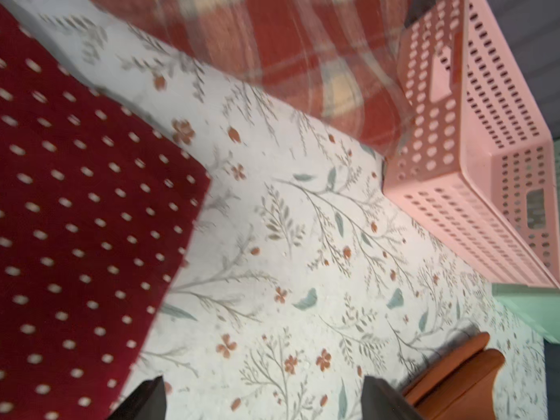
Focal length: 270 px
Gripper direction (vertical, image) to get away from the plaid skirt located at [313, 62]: down.
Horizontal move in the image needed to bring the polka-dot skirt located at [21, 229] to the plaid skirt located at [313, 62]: right.
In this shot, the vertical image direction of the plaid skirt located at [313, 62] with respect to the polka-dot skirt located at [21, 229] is up.
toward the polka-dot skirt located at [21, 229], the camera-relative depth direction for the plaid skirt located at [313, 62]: closer
